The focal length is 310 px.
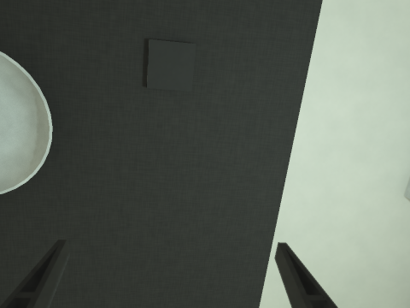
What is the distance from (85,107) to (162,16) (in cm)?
13.4

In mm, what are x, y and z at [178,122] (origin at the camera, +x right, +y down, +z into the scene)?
(-33, -38, 377)

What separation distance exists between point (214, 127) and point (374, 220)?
1.608m

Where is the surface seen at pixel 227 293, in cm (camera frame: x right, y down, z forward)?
(3.4, 21.2, 47.5)

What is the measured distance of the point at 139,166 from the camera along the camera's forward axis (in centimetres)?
38.2

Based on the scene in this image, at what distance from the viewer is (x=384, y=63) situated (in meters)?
1.416

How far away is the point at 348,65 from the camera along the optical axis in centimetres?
138.1

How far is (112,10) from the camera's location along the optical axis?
323 millimetres

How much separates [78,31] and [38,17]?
1.62 inches

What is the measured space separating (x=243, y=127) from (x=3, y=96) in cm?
28.1

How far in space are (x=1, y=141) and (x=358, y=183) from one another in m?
1.604

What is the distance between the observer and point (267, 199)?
0.440 m

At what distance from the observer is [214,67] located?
1.204 ft

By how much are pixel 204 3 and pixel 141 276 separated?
36.4cm

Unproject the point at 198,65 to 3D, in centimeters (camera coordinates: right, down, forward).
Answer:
(-0.8, -10.4, 36.2)

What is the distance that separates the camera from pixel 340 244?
1.685 meters

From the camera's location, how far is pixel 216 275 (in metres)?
0.460

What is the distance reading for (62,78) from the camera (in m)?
0.332
